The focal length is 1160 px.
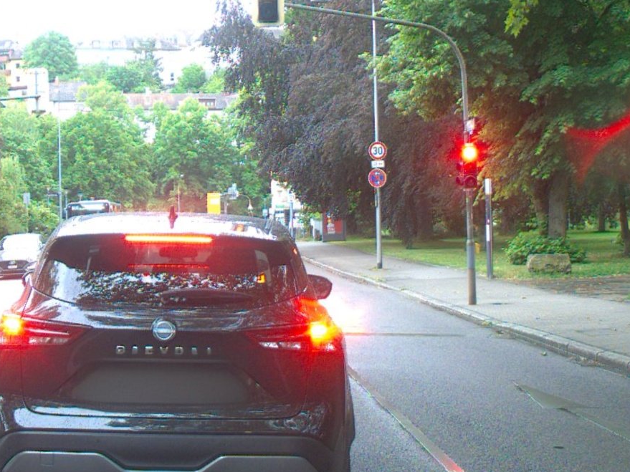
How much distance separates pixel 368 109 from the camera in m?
43.1

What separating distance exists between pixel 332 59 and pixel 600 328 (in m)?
42.6

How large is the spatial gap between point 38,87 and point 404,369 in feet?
79.3

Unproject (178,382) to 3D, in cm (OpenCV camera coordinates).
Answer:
(-60, 61, 508)

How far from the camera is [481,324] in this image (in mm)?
19699

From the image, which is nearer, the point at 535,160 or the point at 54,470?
the point at 54,470

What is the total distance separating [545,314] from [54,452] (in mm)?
16209

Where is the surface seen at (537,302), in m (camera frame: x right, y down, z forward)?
(4.29, 1.23, 22.93)

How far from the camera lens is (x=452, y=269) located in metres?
35.8

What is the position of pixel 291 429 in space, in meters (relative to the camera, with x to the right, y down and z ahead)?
(-0.11, 0.81, 5.10)

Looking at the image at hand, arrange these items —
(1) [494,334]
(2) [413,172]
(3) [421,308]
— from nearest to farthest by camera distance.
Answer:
(1) [494,334] → (3) [421,308] → (2) [413,172]

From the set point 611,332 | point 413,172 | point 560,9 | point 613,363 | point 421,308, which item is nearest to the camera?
point 613,363

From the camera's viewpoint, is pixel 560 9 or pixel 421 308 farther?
pixel 560 9

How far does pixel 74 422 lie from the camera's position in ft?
16.3

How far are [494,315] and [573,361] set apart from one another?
20.0 ft

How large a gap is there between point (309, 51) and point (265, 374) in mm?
54592

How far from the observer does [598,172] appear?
3780cm

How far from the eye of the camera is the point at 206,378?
5.10 m

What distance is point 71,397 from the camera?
16.6ft

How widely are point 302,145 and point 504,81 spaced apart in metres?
24.3

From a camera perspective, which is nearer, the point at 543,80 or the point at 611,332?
the point at 611,332

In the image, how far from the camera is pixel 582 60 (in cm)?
3418

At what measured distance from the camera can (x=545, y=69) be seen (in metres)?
33.7
